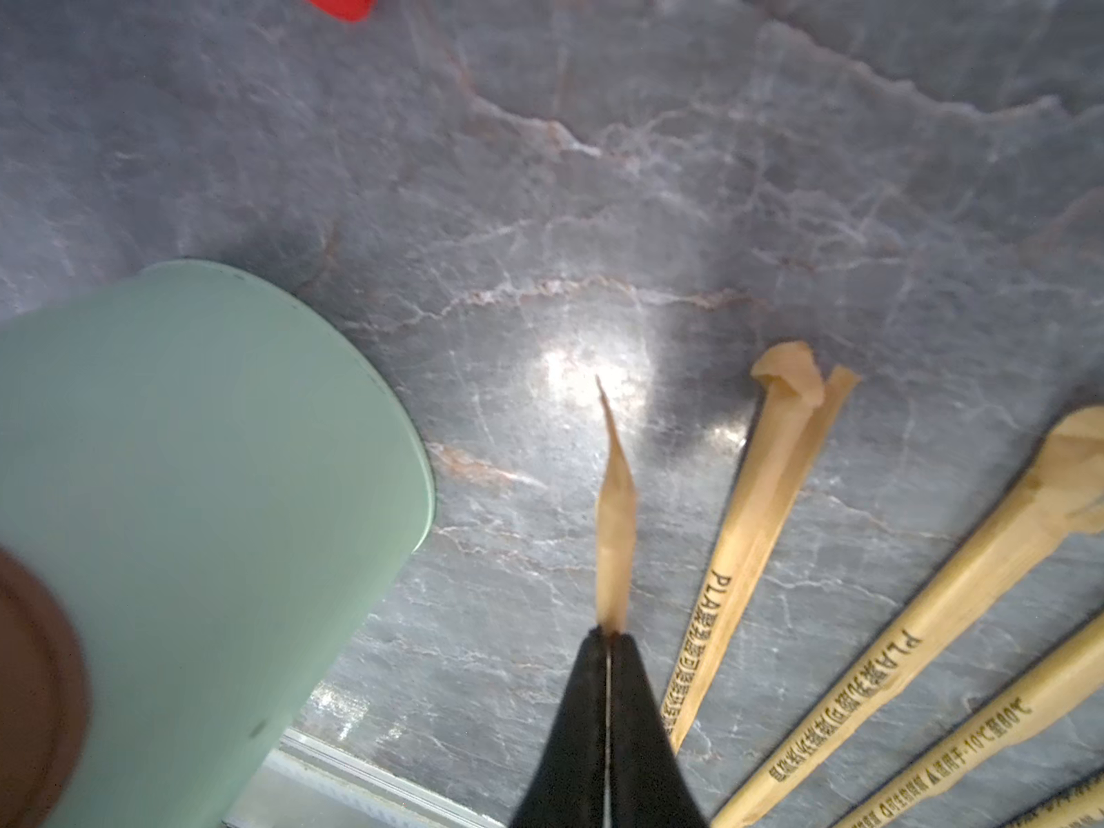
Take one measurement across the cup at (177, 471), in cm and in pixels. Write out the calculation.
Actual span ≈ 9.9 cm
Opposite edges: (113, 284), (271, 747)
Span in pixels = √((271 − 113)² + (747 − 284)²) = 489 px
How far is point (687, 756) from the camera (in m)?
0.183
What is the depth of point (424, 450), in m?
0.130
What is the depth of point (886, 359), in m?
0.084
